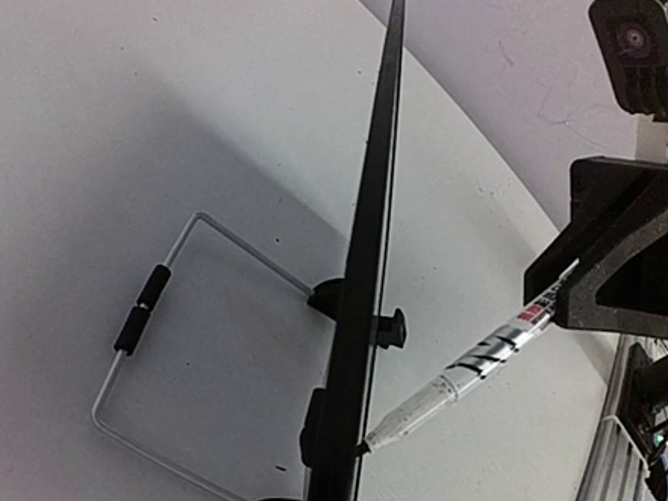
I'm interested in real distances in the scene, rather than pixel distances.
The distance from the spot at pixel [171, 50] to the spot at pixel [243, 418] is 0.333 metres.
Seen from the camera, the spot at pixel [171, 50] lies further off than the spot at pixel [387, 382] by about 0.077 metres.
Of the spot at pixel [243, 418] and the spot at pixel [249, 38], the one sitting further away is the spot at pixel [249, 38].
